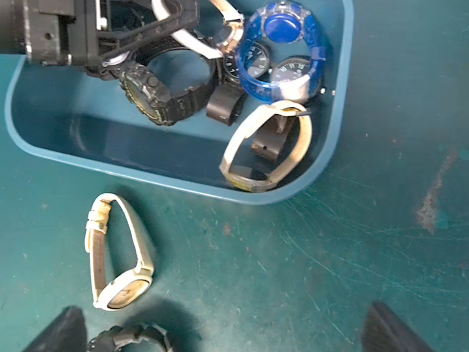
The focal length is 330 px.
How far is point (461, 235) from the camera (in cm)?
21.7
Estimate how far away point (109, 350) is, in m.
0.21
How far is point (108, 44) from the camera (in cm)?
19.3
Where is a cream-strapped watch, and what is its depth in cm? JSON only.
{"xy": [283, 108], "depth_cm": 23.7}
